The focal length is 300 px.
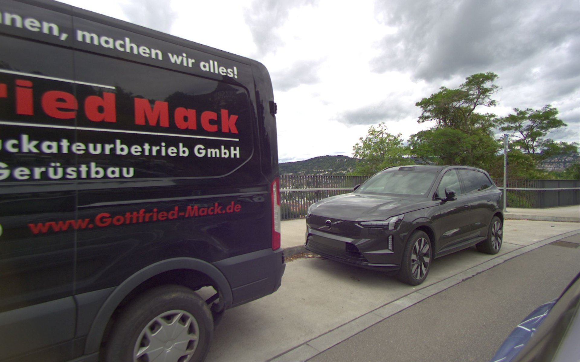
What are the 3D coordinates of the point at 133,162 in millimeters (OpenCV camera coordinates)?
(-971, -92, 1906)

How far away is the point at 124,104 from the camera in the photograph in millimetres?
1842

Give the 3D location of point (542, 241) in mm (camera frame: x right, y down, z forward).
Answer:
(6080, 1465, 7106)

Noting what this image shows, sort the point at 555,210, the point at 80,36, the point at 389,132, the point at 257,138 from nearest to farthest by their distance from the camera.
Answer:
the point at 80,36 → the point at 257,138 → the point at 555,210 → the point at 389,132

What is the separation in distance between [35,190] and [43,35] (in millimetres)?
802

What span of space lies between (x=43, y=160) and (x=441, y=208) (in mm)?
4767

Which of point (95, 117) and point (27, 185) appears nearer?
point (27, 185)

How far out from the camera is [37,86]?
1.62m

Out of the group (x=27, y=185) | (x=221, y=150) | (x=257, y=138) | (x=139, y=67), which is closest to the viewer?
(x=27, y=185)

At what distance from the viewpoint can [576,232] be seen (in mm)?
8459

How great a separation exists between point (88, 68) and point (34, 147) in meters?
0.53

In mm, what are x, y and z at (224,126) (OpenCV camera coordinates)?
(-478, -379, 2325)

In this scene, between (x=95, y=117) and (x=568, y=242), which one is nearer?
(x=95, y=117)

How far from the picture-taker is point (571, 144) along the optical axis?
22.5 metres

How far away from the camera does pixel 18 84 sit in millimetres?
1518

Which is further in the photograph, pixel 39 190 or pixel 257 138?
pixel 257 138

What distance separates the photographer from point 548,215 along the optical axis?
1112 centimetres

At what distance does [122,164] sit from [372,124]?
74.6ft

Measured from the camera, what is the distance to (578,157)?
23.6m

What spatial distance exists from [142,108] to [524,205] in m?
16.6

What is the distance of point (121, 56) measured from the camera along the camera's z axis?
186cm

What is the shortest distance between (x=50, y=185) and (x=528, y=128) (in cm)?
3349

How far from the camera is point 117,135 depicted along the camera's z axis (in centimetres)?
183
